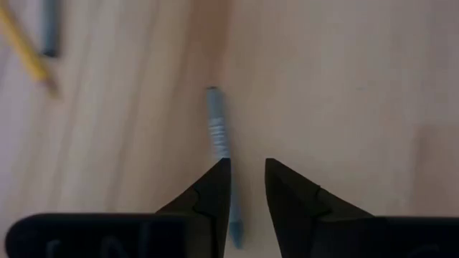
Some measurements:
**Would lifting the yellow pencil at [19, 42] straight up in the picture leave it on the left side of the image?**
yes

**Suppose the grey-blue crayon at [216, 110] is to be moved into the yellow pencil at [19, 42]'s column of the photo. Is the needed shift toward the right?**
no

